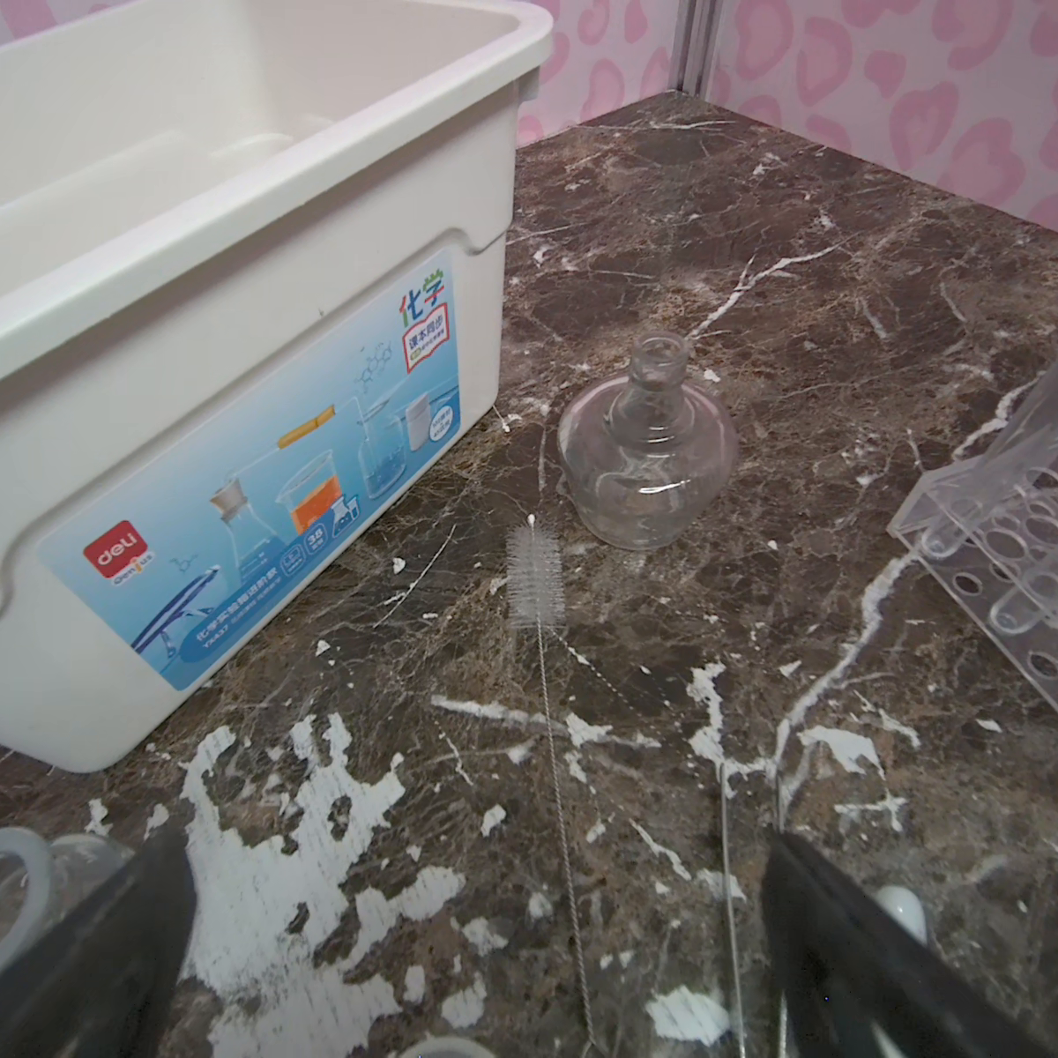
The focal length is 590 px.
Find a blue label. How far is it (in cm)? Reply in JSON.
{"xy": [185, 556], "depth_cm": 21.1}
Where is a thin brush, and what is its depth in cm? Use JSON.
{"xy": [532, 545], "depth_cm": 27.9}
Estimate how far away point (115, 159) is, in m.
0.32
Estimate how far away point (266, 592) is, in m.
0.26
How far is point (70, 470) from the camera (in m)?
0.16
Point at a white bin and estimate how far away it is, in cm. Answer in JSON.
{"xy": [115, 270], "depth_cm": 13.8}
